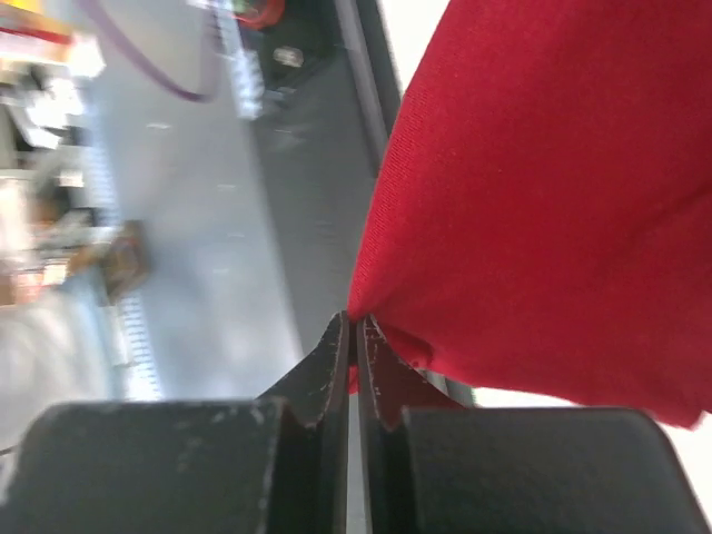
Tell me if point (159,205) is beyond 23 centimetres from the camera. yes
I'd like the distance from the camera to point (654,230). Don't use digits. twenty-one centimetres
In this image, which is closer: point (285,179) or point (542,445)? point (542,445)
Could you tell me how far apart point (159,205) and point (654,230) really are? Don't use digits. fifty centimetres
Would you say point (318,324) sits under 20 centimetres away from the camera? no
